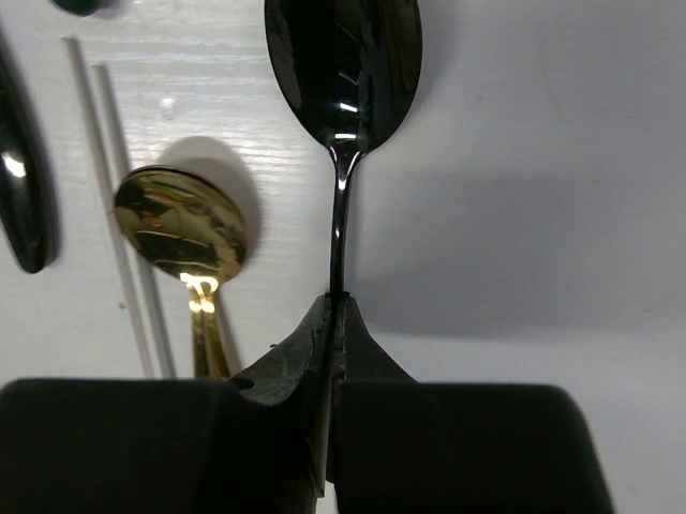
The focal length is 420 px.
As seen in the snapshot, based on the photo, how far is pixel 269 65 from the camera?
0.113m

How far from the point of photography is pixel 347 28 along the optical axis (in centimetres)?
10.0

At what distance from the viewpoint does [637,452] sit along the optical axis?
18.0 cm

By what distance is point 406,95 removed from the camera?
108 millimetres

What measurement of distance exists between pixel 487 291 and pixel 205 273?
9.6cm

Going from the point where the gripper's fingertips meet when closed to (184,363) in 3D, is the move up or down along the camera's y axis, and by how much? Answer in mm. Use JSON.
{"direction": "down", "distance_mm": 26}

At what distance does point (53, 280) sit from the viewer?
0.154 m

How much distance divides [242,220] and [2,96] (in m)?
0.075

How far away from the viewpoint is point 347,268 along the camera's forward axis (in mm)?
144

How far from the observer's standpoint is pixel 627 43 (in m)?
0.105

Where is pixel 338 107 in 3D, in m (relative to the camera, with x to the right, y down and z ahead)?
(-0.004, -0.039, 0.110)

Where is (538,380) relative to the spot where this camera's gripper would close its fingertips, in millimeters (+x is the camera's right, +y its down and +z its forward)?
(78, 31, 14)

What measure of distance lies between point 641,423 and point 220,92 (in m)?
0.202

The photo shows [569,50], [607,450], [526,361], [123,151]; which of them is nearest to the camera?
[569,50]

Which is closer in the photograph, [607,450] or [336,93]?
[336,93]

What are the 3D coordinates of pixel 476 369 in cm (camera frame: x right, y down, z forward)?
(4.8, 4.5, 16.3)

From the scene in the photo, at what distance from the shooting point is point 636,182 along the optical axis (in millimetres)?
123

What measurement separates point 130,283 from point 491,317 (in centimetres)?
13.1

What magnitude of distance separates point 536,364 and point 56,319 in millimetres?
187

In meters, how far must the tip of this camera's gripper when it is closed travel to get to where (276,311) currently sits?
0.023

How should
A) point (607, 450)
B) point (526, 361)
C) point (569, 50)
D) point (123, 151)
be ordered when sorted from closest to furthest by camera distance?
1. point (569, 50)
2. point (123, 151)
3. point (526, 361)
4. point (607, 450)

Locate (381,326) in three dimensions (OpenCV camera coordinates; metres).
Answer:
(0.011, 0.026, 0.155)

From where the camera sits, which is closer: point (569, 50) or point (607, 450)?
point (569, 50)

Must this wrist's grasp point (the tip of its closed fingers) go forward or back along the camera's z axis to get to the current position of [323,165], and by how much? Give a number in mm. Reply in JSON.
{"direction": "back", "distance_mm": 23}

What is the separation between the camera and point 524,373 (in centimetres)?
16.2

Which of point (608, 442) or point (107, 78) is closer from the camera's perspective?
point (107, 78)

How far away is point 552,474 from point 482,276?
11.7 cm
